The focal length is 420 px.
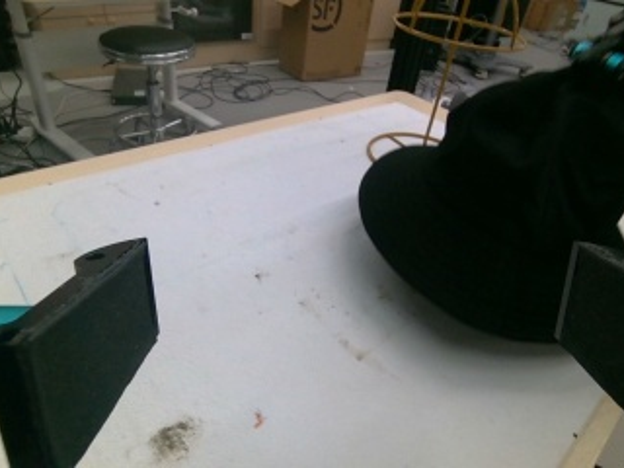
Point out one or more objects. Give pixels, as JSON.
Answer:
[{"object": "wire stand", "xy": [447, 38]}]

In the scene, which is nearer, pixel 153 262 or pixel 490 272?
pixel 490 272

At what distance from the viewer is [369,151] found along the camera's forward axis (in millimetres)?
618

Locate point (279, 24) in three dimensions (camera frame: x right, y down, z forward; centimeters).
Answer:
(-23.0, -149.7, 301.2)

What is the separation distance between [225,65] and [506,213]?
293.6 cm

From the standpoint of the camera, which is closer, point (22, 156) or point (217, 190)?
point (217, 190)

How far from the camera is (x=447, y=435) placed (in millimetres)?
290

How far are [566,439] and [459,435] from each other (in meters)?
0.08

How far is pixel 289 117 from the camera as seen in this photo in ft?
2.25

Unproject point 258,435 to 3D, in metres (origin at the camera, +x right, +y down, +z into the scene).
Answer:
(-0.035, 0.132, 0.276)

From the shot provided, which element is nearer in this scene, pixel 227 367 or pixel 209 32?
pixel 227 367

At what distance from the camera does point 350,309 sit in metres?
0.37

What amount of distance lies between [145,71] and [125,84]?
0.715ft

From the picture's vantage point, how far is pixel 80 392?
0.208ft

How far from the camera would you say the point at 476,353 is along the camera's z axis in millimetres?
349

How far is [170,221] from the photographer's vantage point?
0.44 m

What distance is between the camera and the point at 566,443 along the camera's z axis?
0.965ft

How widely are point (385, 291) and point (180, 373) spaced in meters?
0.19
